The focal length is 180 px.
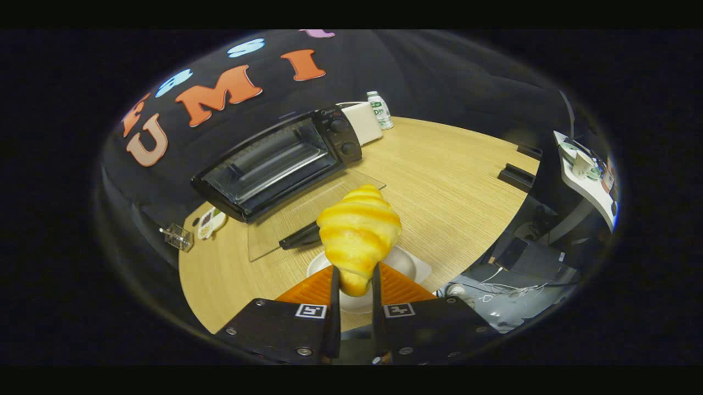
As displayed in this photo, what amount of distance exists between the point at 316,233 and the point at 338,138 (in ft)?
0.77

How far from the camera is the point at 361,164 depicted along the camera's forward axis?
1.403ft

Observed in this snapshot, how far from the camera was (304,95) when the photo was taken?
0.67 metres

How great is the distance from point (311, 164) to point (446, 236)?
0.33 meters

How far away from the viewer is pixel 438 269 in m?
0.21

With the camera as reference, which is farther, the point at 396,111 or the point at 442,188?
the point at 396,111

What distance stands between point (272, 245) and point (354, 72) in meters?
0.95

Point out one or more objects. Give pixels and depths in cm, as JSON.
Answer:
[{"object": "white plate", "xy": [407, 264], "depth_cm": 22.4}, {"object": "croissant", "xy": [360, 232], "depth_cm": 12.8}, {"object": "pale wood-grain table", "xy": [451, 181], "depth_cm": 30.5}, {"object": "small bottle", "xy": [380, 110], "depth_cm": 52.3}, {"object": "toaster oven", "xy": [275, 162], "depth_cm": 45.2}]

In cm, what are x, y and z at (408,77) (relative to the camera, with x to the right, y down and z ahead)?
(30.3, -84.8, 75.1)

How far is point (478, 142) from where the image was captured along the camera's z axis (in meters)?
0.37

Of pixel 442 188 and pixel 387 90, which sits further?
pixel 387 90

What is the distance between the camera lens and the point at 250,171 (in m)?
0.46

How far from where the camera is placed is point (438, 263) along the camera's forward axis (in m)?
0.21

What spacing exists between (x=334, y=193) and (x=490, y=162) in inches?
14.17

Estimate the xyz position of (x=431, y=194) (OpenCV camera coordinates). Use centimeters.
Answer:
(13.3, -2.1, 29.7)

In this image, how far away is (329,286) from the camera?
9.9cm

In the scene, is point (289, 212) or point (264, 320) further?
point (289, 212)

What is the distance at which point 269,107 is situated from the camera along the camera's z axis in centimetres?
62.8
